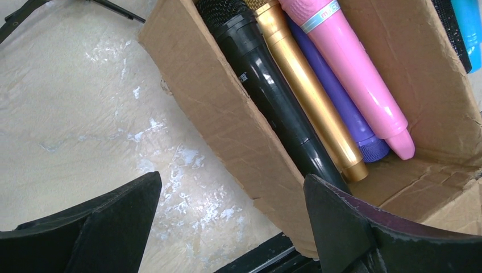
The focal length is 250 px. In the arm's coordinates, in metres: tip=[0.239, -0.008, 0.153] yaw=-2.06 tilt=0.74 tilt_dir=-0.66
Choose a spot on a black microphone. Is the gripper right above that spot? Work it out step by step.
Black microphone: pixel (226, 14)
Where the gripper would land: (223, 158)
Gap right in the picture ≈ 0.002 m
Gap up in the picture ≈ 0.118 m
Picture right, in the arm's axes = (cos(yaw), sin(yaw)) = (cos(-2.06), sin(-2.06)) = (-0.470, -0.883)
Picture up, in the arm's axes = (-sin(yaw), cos(yaw)) = (0.883, -0.470)
Move = gap right × picture right + gap up × picture up = 0.002 × (-0.470, -0.883) + 0.118 × (0.883, -0.470) = (0.103, -0.057) m
New position = tip + move = (0.239, -0.008) + (0.103, -0.057) = (0.342, -0.065) m
Length of the move = √(0.103² + (-0.057)²) = 0.118 m
Lined up (within 0.02 m)? 0.118 ≥ 0.02, so no
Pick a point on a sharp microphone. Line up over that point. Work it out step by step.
Sharp microphone: pixel (316, 14)
Where the gripper would land: (223, 158)
Gap right in the picture ≈ 0.081 m
Gap up in the picture ≈ 0.125 m
Picture right, in the arm's axes = (cos(yaw), sin(yaw)) = (cos(-2.06), sin(-2.06)) = (-0.470, -0.883)
Picture up, in the arm's axes = (-sin(yaw), cos(yaw)) = (0.883, -0.470)
Move = gap right × picture right + gap up × picture up = 0.081 × (-0.470, -0.883) + 0.125 × (0.883, -0.470) = (0.072, -0.130) m
New position = tip + move = (0.239, -0.008) + (0.072, -0.130) = (0.311, -0.138) m
Length of the move = √(0.072² + (-0.130)²) = 0.149 m
Lined up to begin with (within 0.02 m)? 0.149 ≥ 0.02, so no
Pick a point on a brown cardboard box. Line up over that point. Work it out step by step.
Brown cardboard box: pixel (424, 187)
Where the gripper would land: (223, 158)
Gap right in the picture ≈ 0.185 m
Gap up in the picture ≈ -0.027 m
Picture right, in the arm's axes = (cos(yaw), sin(yaw)) = (cos(-2.06), sin(-2.06)) = (-0.470, -0.883)
Picture up, in the arm's axes = (-sin(yaw), cos(yaw)) = (0.883, -0.470)
Move = gap right × picture right + gap up × picture up = 0.185 × (-0.470, -0.883) + (-0.027) × (0.883, -0.470) = (-0.111, -0.151) m
New position = tip + move = (0.239, -0.008) + (-0.111, -0.151) = (0.128, -0.159) m
Length of the move = √((-0.111)² + (-0.151)²) = 0.187 m
Lined up to begin with (within 0.02 m)? 0.187 ≥ 0.02, so no
